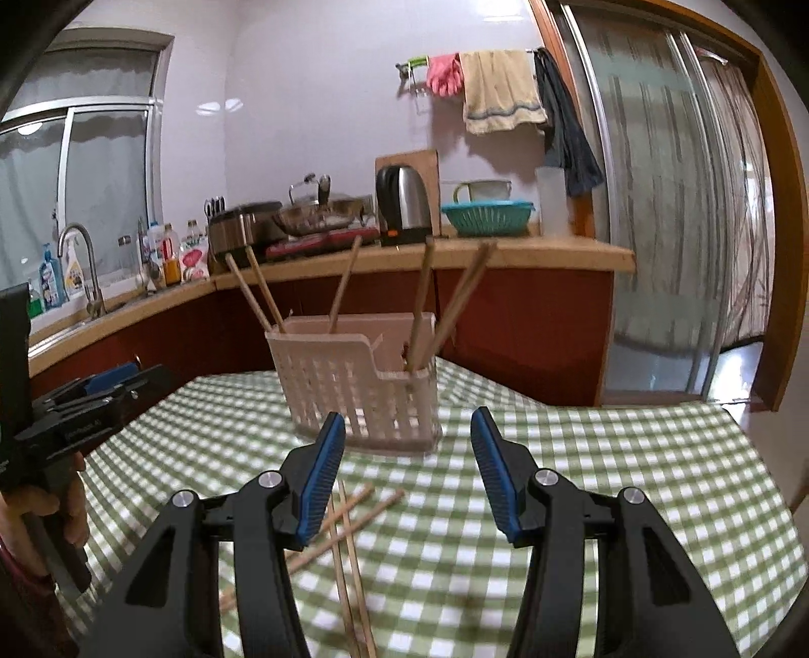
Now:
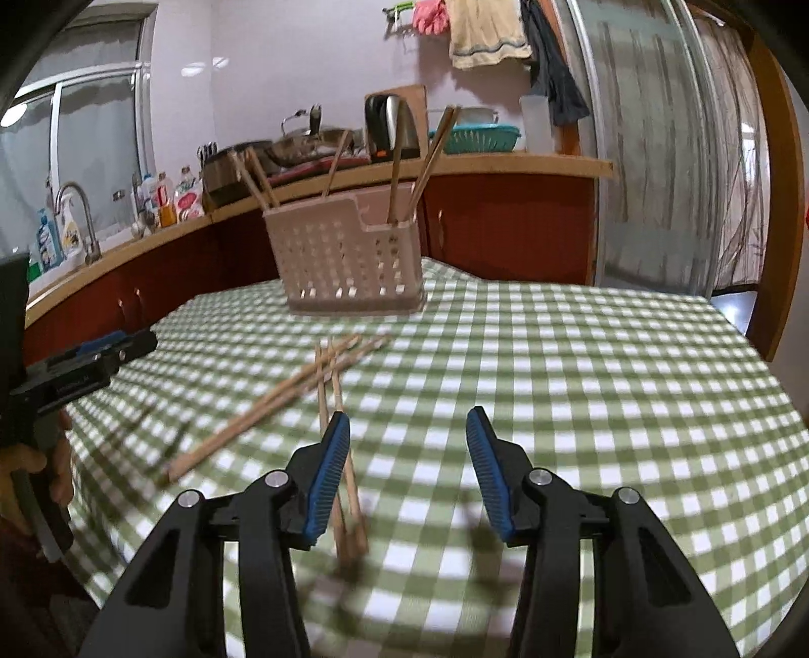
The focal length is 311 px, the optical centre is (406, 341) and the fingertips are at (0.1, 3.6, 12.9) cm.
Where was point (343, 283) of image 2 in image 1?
[354, 421]
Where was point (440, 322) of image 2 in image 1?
[455, 470]
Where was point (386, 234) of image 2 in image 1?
[402, 383]
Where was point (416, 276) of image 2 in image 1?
[433, 420]
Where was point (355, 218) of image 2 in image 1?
[368, 362]
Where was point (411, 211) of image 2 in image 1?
[431, 354]
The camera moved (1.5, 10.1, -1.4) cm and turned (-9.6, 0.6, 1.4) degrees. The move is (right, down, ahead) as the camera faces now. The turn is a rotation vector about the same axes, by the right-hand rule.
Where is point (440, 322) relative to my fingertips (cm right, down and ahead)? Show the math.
Same point in image 1: (455, 470)
Lens distortion: too large to triangulate
Depth by eye ≈ 33.7 cm
Right of the camera = (x - centre x) · depth / focal length = (440 - 406) · 33.7 / 311 = 3.7 cm
Down from the camera = (y - centre y) · depth / focal length = (322 - 341) · 33.7 / 311 = -2.1 cm
From the fingertips = (right, down, depth) - fingertips = (3.7, -2.1, 33.7) - (0.1, 3.6, 12.9) = (3.6, -5.7, 20.8) cm
Between the fingers? no
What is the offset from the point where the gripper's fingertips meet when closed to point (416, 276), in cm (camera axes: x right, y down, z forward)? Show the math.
Same point in image 1: (433, 420)
Lens distortion: small
With the camera's turn undone = (433, 420) rotated by (9.6, -0.6, -1.4) degrees = (430, 366)
Disparity in y = 366 - 276 = 90 px
Pixels from centre = 366 - 341 = 25 px
Depth = (focal length · move down - pixels from centre · move ahead) / disparity = (311 · 10.1 - 25 · (-1.4)) / 90 = (3141.1 - (-35)) / 90 = 3176.1 / 90 = 35.3 cm
Right of the camera = (x - centre x) · depth / focal length = (416 - 406) · 35.3 / 311 = 1.1 cm
Down from the camera = (y - centre y) · depth / focal length = (276 - 341) · 35.3 / 311 = -7.4 cm
From the fingertips = (right, down, depth) - fingertips = (1.1, -7.4, 35.3) - (0.1, 3.6, 12.9) = (1.0, -11.0, 22.4) cm
Between the fingers? no
